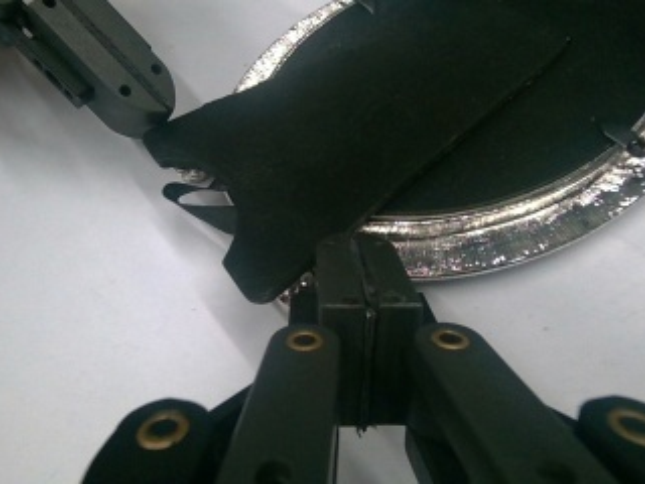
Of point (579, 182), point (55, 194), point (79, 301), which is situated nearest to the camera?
point (579, 182)

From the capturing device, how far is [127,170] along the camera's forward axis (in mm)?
143

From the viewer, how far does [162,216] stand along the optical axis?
0.435 feet

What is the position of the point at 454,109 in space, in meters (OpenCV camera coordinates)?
(0.034, -0.034, 0.113)

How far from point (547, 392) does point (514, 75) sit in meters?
0.08

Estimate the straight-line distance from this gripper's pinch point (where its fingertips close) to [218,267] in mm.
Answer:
36

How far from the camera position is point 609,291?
4.41 inches

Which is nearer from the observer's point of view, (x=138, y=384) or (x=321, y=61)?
(x=138, y=384)

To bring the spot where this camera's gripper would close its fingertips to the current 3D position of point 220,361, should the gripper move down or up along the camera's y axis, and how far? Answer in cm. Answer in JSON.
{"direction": "down", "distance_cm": 2.3}

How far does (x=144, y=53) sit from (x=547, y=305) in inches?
5.07

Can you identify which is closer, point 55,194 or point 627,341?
point 627,341

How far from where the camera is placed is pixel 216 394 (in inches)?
4.12

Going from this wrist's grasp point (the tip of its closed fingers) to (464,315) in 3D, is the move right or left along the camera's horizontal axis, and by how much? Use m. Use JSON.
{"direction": "right", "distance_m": 0.030}

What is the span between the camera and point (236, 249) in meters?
0.09

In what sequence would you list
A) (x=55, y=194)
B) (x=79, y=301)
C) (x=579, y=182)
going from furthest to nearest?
(x=55, y=194)
(x=79, y=301)
(x=579, y=182)

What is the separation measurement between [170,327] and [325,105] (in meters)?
0.07

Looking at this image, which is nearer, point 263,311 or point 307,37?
point 263,311

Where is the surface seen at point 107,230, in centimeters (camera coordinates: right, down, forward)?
(-6.5, -0.3, 13.1)

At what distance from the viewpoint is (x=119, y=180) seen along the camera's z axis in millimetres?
141

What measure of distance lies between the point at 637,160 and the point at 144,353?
5.01 inches

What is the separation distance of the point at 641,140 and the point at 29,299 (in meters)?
0.16

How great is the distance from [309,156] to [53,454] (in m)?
0.09

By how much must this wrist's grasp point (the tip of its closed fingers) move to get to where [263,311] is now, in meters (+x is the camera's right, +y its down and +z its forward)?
(-0.022, 0.012, 0.002)

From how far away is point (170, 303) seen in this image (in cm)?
11.8

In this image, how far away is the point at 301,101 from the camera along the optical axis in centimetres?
11.9

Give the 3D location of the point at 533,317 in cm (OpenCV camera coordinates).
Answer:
(5.2, 1.9, 11.0)

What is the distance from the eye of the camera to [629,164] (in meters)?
0.10
